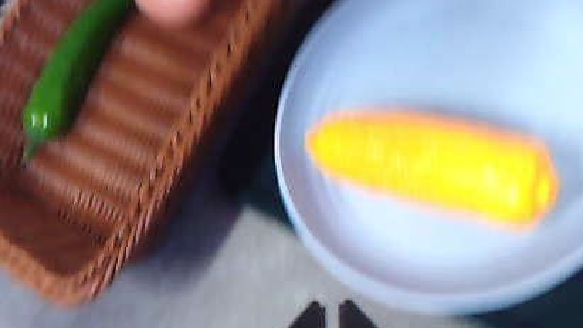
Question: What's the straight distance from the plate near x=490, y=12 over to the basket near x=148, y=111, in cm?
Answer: The distance is about 23 centimetres.

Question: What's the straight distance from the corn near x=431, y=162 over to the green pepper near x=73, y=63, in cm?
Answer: The distance is about 27 centimetres.

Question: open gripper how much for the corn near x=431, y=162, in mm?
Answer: Around 46 millimetres, I'd say.

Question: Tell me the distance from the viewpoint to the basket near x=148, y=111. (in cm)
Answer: It's roughly 44 centimetres from the lens.

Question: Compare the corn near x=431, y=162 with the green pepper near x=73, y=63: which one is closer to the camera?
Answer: Should be the corn.

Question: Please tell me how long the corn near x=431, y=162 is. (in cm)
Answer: It comes to about 13 centimetres.

